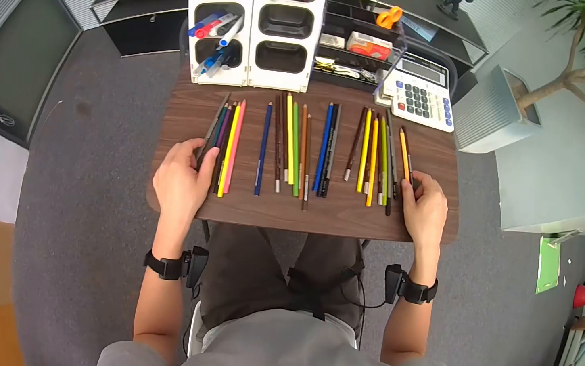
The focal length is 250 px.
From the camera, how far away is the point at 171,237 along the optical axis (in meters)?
0.322

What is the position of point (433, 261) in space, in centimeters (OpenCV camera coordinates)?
(23.1, 12.3, 33.9)

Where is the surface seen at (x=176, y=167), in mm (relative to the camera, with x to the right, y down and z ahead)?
(-161, -23, 317)

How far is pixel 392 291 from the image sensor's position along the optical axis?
0.373 metres

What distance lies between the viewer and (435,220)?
341 mm

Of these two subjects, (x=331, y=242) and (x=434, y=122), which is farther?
(x=331, y=242)

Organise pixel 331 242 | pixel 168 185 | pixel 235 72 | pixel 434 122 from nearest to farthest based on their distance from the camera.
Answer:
1. pixel 168 185
2. pixel 235 72
3. pixel 434 122
4. pixel 331 242

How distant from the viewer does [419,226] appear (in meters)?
0.347

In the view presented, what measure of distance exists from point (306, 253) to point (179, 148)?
0.410 m

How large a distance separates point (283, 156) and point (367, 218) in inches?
6.82

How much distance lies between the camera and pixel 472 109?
1184 mm

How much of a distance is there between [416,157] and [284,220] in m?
0.273

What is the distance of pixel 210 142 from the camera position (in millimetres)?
392

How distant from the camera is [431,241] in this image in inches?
13.30

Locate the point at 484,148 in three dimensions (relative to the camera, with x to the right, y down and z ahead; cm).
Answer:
(130.2, -25.3, 129.3)

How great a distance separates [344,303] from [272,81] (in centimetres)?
49.4

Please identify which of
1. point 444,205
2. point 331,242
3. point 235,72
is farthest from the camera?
point 331,242

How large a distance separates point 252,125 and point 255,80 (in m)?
0.083

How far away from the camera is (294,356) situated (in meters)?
0.257

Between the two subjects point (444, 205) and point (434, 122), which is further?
point (434, 122)

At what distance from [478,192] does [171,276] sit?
1775 millimetres

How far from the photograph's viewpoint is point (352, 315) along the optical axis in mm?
509
